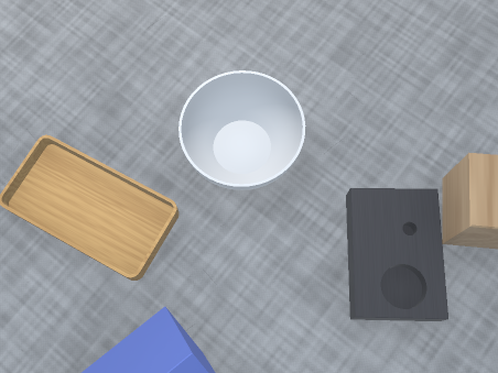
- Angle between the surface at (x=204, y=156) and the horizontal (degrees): 45
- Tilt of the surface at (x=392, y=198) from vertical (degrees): 90
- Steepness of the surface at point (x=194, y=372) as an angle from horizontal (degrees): 30
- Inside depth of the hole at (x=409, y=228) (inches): 0.4
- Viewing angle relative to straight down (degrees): 19
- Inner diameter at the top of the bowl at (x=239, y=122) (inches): 3.3
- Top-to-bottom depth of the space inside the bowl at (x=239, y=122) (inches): 1.3
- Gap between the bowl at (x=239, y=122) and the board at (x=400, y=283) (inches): 1.7
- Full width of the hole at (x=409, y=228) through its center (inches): 0.4
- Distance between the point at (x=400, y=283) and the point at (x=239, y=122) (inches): 6.6
